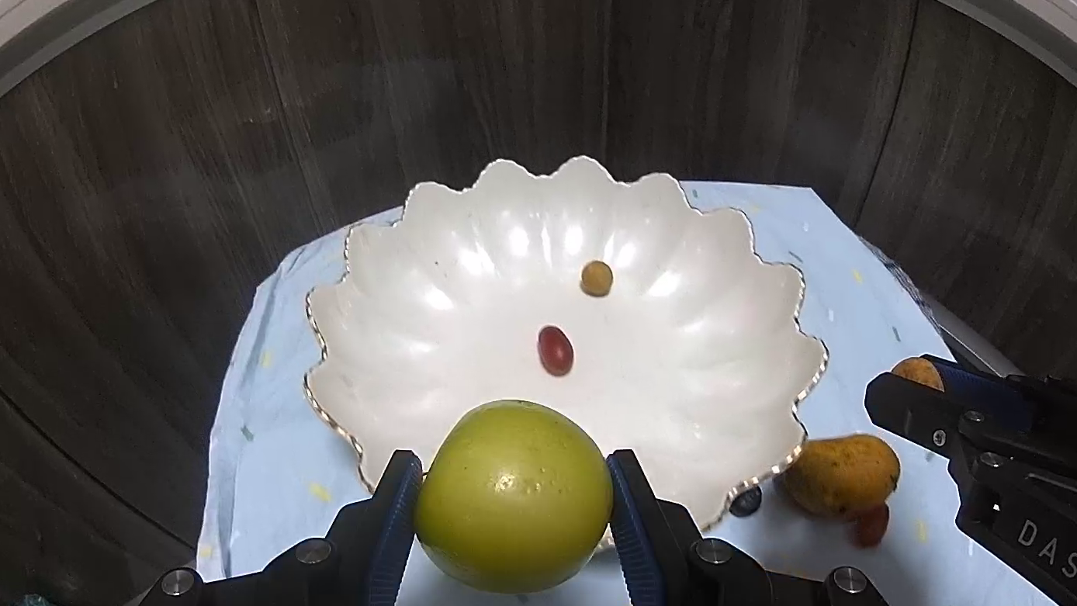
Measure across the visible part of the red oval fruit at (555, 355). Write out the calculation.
Physical size ≈ 2.9 cm
Edge pixels: (555, 327), (555, 375)
Apparent size = 375 - 327 = 48 px
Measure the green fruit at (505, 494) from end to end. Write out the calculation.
Physical size ≈ 3.9 cm
Edge pixels: (435, 457), (597, 543)
Apparent size = √((597 - 435)² + (543 - 457)²) = 183 px
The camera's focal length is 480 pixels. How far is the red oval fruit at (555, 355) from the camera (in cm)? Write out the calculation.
Distance from the camera = focal length × physical size / apparent size = 480 × 2.9 / 48 = 29.0 cm
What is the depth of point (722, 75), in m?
0.457
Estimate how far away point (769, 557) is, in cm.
20.4
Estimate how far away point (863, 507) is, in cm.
19.2
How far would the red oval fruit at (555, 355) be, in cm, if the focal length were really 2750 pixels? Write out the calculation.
Distance from the camera = focal length × physical size / apparent size = 2750 × 2.9 / 48 = 166.1 cm
